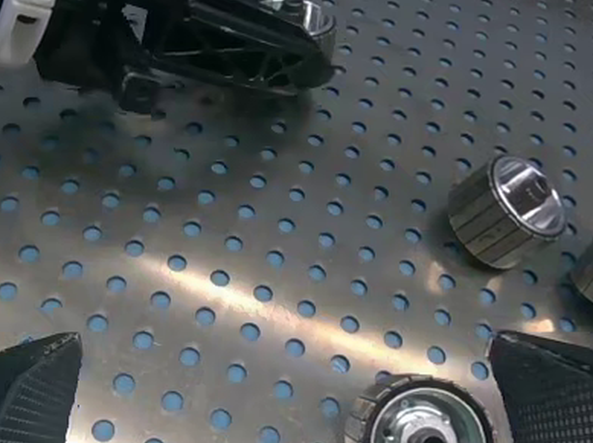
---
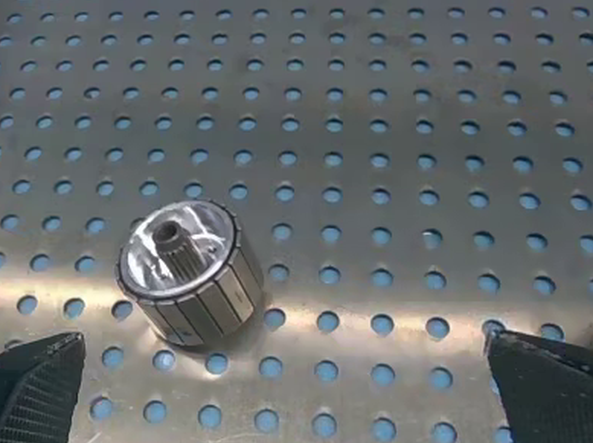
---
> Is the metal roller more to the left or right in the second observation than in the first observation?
Left.
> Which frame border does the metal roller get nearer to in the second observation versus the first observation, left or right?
Left.
